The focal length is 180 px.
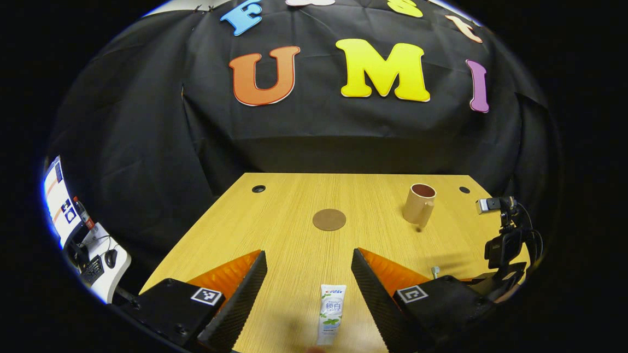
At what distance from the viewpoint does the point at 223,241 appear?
342mm

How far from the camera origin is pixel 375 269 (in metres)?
0.103

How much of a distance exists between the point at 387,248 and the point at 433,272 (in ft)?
0.388

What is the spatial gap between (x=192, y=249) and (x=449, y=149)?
91.6 centimetres

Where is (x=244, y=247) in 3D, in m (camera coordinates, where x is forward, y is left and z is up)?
(0.330, 0.151, -0.174)

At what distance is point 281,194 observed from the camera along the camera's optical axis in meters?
0.523

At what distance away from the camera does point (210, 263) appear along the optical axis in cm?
27.7

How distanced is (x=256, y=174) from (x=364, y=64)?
0.621 metres

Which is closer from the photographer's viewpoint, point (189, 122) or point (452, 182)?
point (452, 182)

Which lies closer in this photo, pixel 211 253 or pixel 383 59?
pixel 211 253

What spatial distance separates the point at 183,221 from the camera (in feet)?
2.077

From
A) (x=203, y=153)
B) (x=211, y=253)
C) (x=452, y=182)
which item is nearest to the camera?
(x=211, y=253)

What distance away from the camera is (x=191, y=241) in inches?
12.91

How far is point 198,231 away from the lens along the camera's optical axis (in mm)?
362

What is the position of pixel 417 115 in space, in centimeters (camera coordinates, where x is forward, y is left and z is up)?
(50.4, -36.3, 24.6)

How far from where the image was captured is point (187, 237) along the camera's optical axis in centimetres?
33.6

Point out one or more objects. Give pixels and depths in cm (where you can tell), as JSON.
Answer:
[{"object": "white toothpaste tube", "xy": [332, 314], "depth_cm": 18.4}, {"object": "screen", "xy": [66, 206]}, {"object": "table", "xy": [291, 200], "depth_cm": 48.9}, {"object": "coaster", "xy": [329, 219], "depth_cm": 40.4}, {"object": "cup", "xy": [419, 203], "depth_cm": 33.0}]

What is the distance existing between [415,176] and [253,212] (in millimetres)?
564
